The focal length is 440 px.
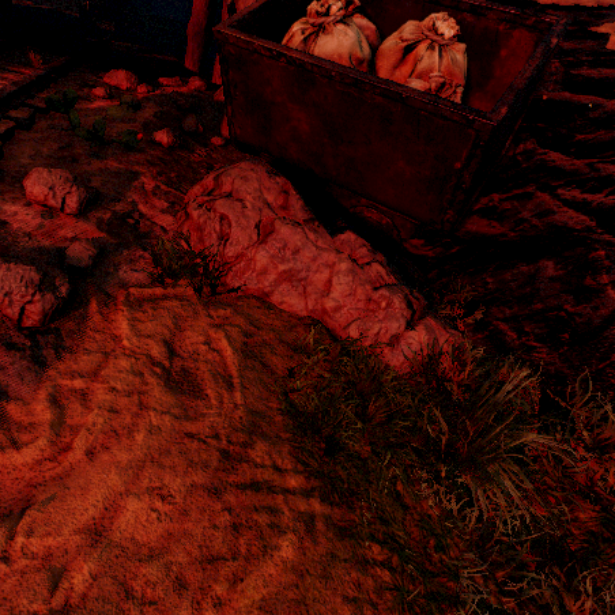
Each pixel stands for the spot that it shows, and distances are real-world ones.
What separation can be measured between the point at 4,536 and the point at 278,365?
1.10 m

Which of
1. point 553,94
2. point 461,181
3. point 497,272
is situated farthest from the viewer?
point 553,94

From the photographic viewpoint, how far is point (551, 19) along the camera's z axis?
86.1 inches

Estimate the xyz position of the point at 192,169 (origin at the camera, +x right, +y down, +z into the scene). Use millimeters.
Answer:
(-857, -1030, 3092)

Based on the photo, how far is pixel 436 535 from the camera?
157cm

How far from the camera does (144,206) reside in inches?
99.3

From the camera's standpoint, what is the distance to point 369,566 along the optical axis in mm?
1435

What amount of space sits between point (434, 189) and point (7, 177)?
7.83 feet

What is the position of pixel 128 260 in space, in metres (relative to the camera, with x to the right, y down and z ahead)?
(-0.93, -0.25, 2.16)

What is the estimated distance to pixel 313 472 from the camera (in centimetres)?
158

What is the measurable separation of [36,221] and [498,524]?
2.44m

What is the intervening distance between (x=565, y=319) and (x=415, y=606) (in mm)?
1433

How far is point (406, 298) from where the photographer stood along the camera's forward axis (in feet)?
7.22

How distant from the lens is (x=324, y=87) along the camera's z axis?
2.04 m

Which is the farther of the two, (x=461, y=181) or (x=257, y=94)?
(x=257, y=94)

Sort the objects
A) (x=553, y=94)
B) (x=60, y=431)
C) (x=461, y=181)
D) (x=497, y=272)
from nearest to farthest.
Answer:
(x=60, y=431), (x=461, y=181), (x=497, y=272), (x=553, y=94)

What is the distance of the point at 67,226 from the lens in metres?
2.19

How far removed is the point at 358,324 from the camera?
7.10 ft

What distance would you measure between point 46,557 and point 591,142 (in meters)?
3.23

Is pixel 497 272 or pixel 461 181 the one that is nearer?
pixel 461 181

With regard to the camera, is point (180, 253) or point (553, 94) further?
point (553, 94)

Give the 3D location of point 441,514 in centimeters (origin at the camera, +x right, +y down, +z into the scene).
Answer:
(46, 72, 164)

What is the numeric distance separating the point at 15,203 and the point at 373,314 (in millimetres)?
1992
